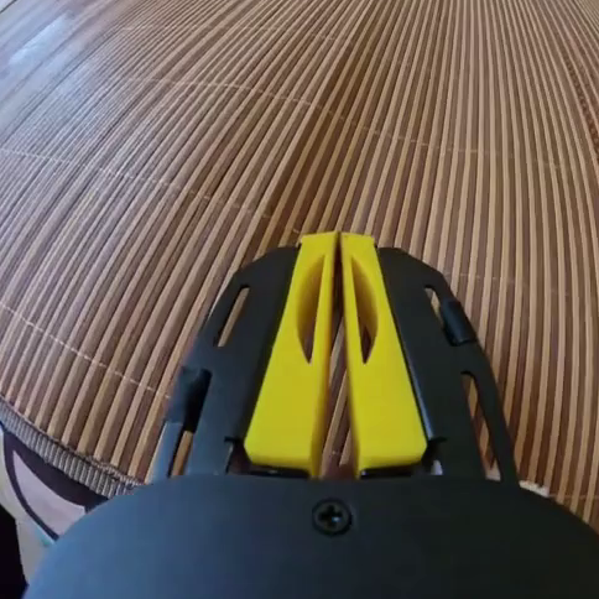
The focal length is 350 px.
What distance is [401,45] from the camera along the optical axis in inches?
9.52

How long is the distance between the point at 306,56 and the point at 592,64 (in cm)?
31.3

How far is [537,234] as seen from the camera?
16.6 centimetres

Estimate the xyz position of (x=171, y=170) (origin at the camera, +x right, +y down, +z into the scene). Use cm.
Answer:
(-8.4, -8.0, 20.5)

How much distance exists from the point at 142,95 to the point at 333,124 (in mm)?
167

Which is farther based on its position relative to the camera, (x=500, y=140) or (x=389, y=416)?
(x=500, y=140)

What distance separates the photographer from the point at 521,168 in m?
0.18

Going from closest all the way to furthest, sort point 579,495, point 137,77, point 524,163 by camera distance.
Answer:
point 579,495
point 524,163
point 137,77

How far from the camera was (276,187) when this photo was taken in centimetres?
19.3

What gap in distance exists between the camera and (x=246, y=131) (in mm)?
212

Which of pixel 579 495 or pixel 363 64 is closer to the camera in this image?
pixel 579 495

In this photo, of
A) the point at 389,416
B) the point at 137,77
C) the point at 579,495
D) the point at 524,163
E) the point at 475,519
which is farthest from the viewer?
the point at 137,77

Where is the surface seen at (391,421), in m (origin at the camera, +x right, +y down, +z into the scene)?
(0.018, 0.025, 0.068)

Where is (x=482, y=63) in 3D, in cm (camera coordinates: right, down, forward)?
(15.6, -20.1, 22.6)

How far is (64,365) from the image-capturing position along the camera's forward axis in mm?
164

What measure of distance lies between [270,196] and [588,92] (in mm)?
310

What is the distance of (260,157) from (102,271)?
0.383 feet

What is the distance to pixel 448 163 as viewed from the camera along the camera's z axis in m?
0.19

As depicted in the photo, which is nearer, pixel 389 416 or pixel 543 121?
pixel 389 416

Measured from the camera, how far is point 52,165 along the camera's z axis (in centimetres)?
22.2

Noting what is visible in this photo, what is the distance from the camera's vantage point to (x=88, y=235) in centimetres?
19.3

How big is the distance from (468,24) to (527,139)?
0.18m

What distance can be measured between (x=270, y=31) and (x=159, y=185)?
0.636 feet
